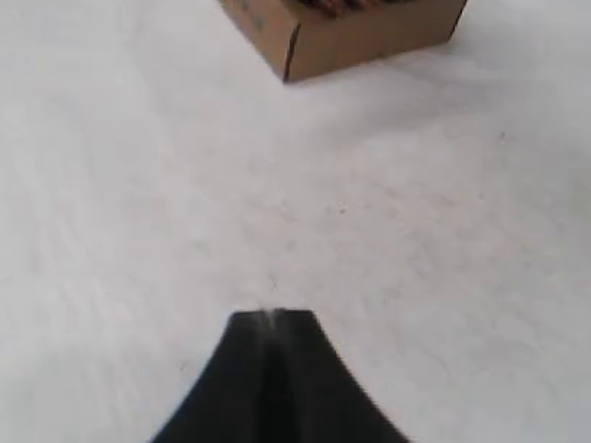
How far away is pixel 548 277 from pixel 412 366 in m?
0.106

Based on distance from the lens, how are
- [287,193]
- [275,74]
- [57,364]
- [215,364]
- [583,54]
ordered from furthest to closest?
[583,54] → [275,74] → [287,193] → [57,364] → [215,364]

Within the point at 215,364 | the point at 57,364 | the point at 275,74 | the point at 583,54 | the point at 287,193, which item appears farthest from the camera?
the point at 583,54

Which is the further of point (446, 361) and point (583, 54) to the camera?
point (583, 54)

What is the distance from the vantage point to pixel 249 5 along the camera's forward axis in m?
0.479

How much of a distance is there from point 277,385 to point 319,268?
28.9 centimetres

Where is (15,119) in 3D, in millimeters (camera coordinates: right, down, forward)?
(-167, -61, 417)

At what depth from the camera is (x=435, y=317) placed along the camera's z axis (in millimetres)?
382

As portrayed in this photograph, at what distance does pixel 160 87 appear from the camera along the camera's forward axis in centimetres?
45.5

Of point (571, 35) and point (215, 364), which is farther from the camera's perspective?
point (571, 35)

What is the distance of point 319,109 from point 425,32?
113 millimetres

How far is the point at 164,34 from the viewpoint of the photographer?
49.0 centimetres

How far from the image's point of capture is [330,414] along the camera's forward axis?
8.5 centimetres

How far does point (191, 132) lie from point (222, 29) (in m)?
0.107

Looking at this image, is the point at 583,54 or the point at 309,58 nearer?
the point at 309,58

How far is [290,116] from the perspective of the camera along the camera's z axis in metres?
0.458

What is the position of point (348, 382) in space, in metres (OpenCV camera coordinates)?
(0.007, 0.020, 0.093)

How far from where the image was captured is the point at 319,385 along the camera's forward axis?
9.1cm

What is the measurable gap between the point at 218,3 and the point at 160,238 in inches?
8.68

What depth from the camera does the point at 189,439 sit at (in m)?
0.080

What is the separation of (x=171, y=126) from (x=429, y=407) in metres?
0.218

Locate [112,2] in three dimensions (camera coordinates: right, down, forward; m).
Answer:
(-0.132, -0.158, 0.502)

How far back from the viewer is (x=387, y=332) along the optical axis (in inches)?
14.63
